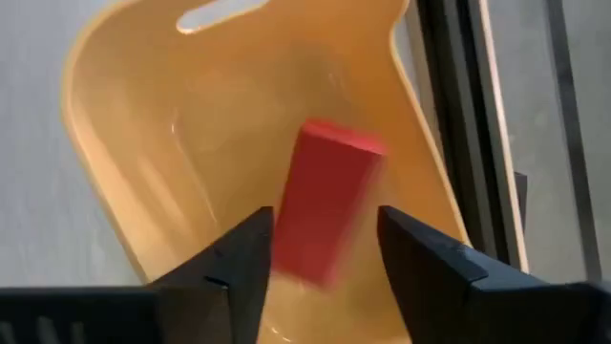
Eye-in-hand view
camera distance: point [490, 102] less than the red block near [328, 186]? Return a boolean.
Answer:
False
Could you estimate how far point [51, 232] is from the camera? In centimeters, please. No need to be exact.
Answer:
Roughly 13 cm from the viewpoint.
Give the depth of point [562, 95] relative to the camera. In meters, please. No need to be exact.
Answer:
That's 1.16 m.
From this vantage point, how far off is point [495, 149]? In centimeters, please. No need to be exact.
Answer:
Depth: 16 cm.
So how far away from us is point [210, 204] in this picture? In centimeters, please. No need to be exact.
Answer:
Point [210, 204] sits about 13 cm away.
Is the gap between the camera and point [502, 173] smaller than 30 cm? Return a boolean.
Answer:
True
